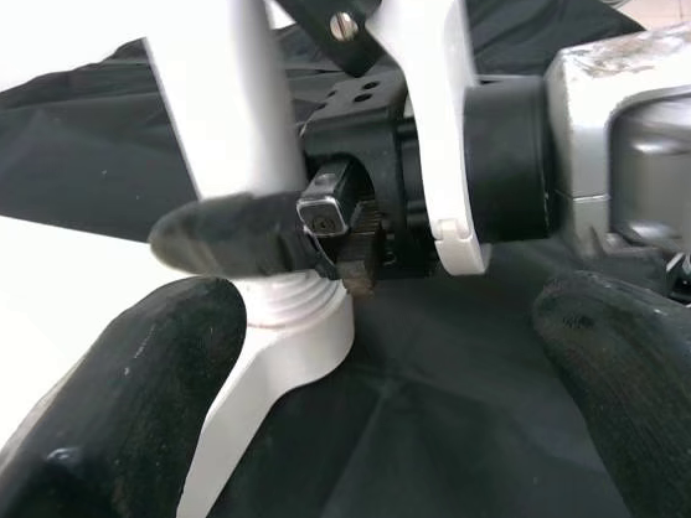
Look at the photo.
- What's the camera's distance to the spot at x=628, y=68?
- Around 11.0 cm.
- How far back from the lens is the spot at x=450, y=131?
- Around 12.2 cm.
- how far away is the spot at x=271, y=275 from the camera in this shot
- Around 16.0 cm.
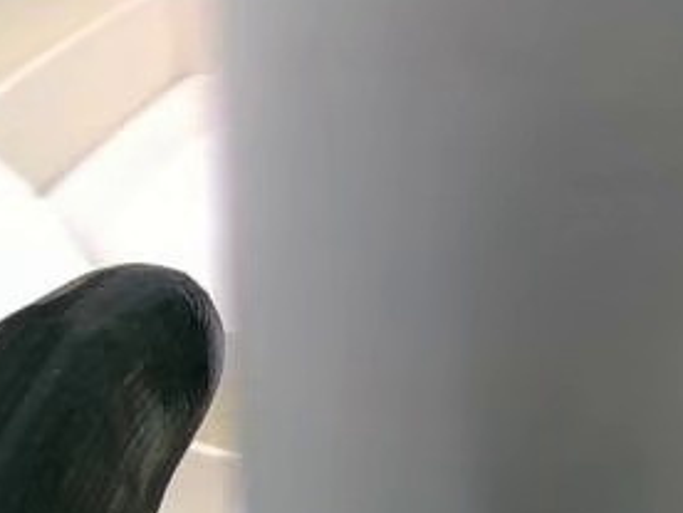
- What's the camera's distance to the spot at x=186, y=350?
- Around 8.3 cm.
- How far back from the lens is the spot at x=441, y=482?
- Around 7.0 cm.
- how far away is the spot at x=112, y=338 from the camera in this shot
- Around 7.8 cm.
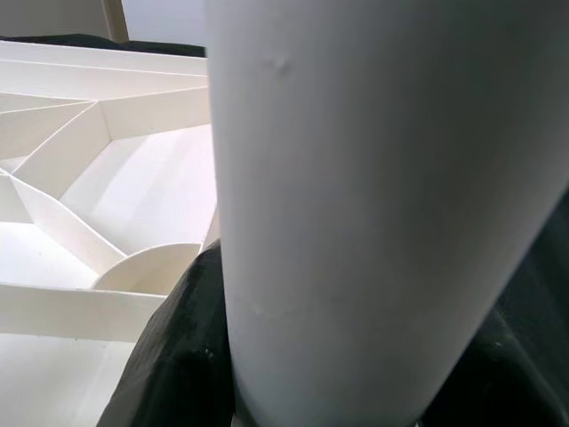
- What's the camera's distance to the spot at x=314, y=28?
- Around 3.8 cm.
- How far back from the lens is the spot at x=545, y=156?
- Around 4.4 cm.
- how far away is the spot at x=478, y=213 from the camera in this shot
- Around 4.6 cm.
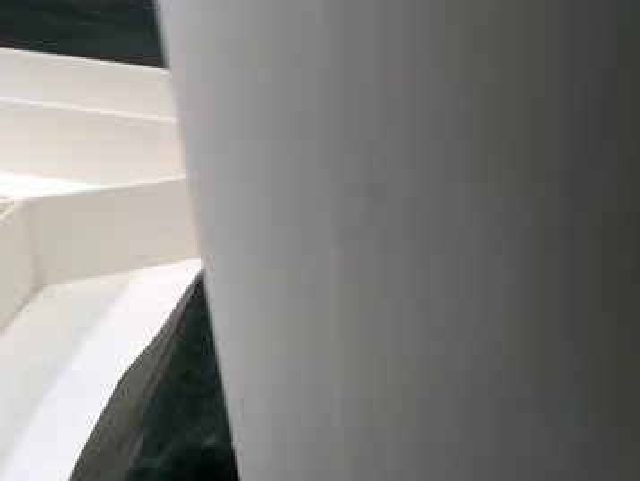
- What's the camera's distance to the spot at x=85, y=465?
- Around 6.6 cm.
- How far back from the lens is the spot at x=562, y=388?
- Around 5.4 cm.
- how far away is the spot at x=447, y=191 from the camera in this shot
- Around 4.8 cm.
